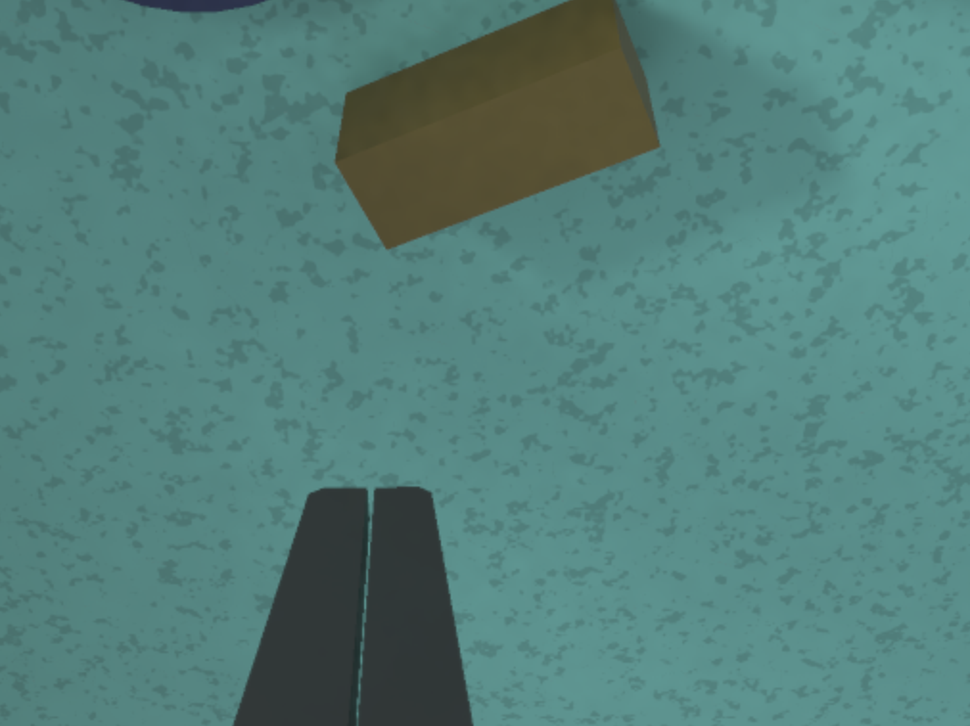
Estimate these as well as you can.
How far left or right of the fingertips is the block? right by 0.025 meters
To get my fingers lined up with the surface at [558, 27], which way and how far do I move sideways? right by 0.051 meters
